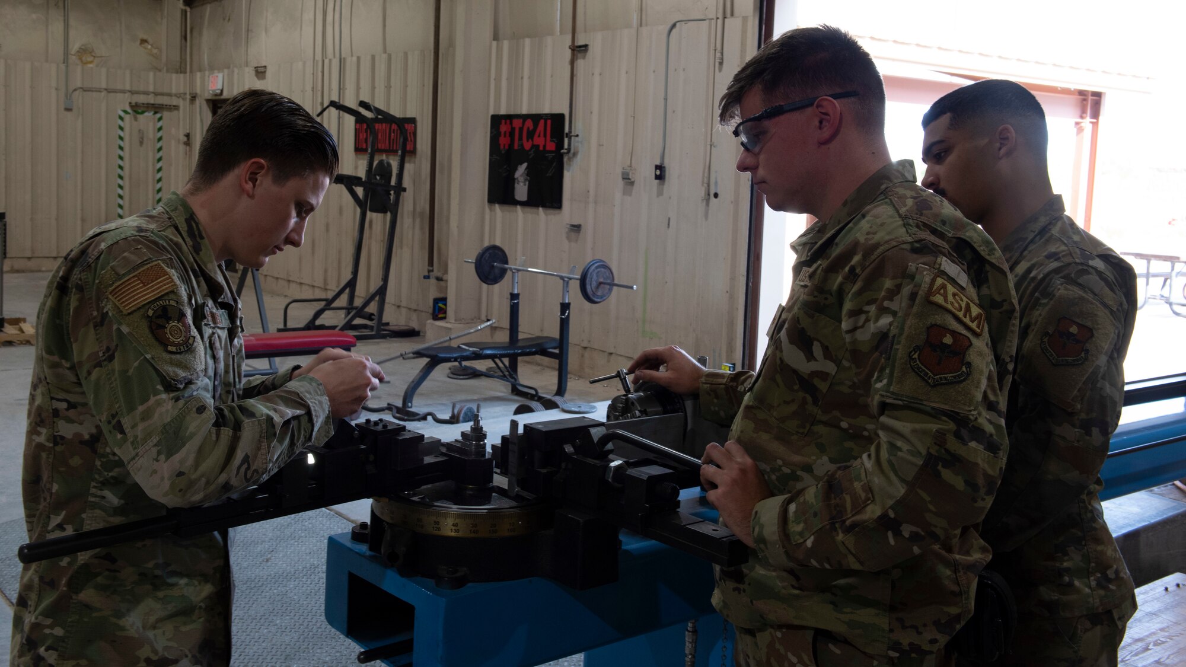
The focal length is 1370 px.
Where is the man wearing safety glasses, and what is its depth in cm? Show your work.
Pixel: (854, 382)
Edges: (839, 31), (863, 662)
Apparent size = √((863 − 839)² + (662 − 31)²) = 631 px
True size ≈ 79.5 cm
Depth = focal length × true size ÷ apparent size = 1370 × 79.5 ÷ 631 = 172.6 cm
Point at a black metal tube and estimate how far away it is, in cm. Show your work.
Pixel: (95, 539)
Edges: (16, 555), (177, 521)
Apparent size = √((177 − 16)² + (555 − 521)²) = 165 px
True size ≈ 20.2 cm
Depth = focal length × true size ÷ apparent size = 1370 × 20.2 ÷ 165 = 167.7 cm
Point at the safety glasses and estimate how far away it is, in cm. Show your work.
Pixel: (772, 113)
Edges: (733, 136), (855, 91)
Apparent size = √((855 − 733)² + (136 − 91)²) = 130 px
True size ≈ 17.7 cm
Depth = focal length × true size ÷ apparent size = 1370 × 17.7 ÷ 130 = 186.5 cm
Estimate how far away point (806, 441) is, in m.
1.746
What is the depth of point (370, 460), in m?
1.923
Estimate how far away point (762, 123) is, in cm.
183.8
